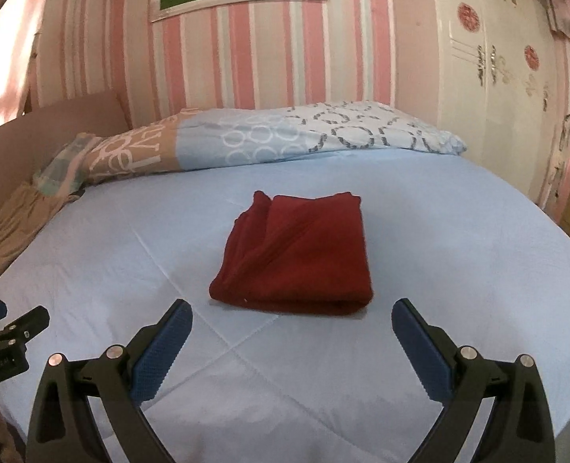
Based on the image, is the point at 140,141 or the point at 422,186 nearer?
the point at 422,186

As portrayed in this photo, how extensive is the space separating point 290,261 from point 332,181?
424 millimetres

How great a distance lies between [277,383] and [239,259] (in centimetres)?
17.8

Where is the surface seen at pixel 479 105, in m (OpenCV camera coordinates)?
(1.231, -0.809, 1.031)

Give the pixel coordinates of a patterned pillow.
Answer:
(282, 138)

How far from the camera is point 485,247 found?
0.385 m

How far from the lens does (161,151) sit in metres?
0.846

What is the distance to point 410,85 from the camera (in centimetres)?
133.6

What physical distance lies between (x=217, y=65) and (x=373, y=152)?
1.370 metres

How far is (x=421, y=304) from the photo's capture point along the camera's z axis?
0.994ft

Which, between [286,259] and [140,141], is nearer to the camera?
[286,259]

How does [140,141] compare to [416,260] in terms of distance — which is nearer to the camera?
[416,260]

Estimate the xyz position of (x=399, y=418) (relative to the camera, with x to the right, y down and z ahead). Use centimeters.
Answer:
(11.8, 19.3, 17.7)

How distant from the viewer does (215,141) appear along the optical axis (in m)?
0.851

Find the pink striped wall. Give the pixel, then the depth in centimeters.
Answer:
(282,59), 145.1 centimeters

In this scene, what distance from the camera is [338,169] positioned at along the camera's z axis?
0.772 m

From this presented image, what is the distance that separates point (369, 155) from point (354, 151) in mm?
59

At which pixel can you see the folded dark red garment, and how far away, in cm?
(297, 253), 34.7 cm

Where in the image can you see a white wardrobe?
(496, 79)

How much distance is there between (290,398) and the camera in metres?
0.216

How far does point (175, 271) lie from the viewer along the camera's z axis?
40.1cm
